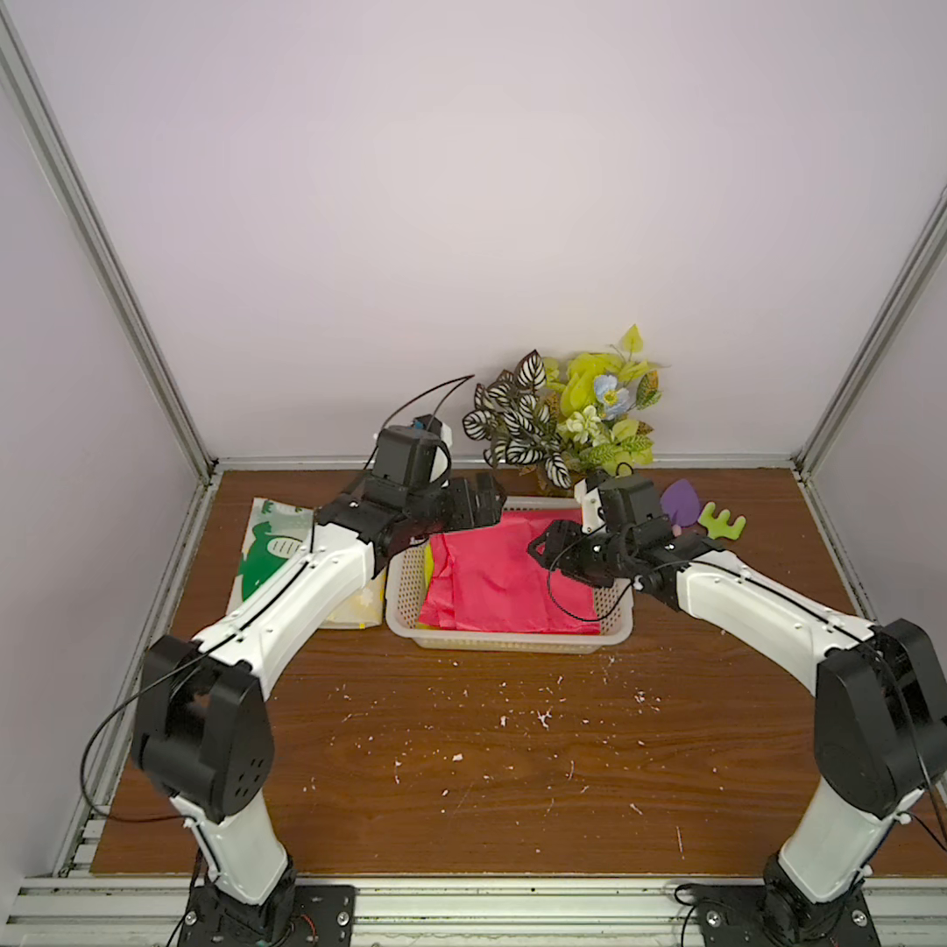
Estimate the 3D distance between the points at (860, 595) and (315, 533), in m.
0.97
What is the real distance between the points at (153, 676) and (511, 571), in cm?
58.1
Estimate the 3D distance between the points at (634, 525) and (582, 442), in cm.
26.8
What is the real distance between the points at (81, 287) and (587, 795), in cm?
101.4
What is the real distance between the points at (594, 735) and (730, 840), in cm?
20.6
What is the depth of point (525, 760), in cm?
87.5
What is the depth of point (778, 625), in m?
0.55
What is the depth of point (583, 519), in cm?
83.1
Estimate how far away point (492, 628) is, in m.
0.90
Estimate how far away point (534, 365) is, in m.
0.97
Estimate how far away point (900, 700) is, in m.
0.52
